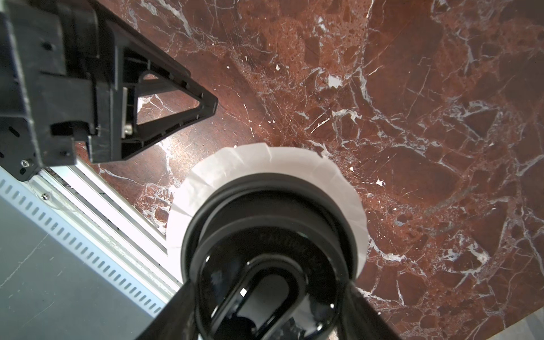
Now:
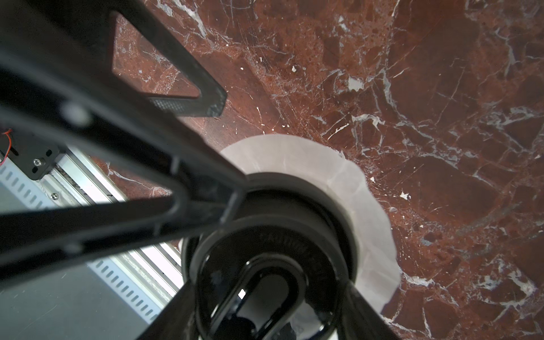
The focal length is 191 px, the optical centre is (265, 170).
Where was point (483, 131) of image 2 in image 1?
[446, 122]
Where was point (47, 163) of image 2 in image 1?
[35, 164]
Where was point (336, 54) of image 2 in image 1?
[316, 53]
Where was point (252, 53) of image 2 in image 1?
[237, 53]
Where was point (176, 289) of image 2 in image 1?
[172, 278]
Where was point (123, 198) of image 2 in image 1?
[116, 195]
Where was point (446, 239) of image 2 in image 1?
[416, 219]
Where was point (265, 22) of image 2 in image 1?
[248, 22]
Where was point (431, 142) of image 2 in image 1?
[402, 134]
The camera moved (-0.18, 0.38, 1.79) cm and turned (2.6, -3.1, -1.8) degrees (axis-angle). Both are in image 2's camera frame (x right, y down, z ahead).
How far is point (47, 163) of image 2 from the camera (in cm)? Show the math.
Match in image 1: (35, 164)
Lens distortion: small
Without the rotation = (35, 164) rotated by (-2.6, 3.1, 1.8) degrees = (59, 166)
Parallax in x = 59 - 47 = 12 px
Pixels from centre = 59 - 265 = -206 px
Depth = (focal length × move right - pixels from centre × move ahead) / parallax = (191 × (-0.18) - (-206) × 1.79) / 12 = (-34.38 - (-368.74)) / 12 = 334.36 / 12 = 27.9 cm
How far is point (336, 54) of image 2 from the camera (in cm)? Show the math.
Match in image 1: (316, 53)
Lens distortion: small, but non-square pixels can throw off triangulation
Depth ≈ 23.2 cm
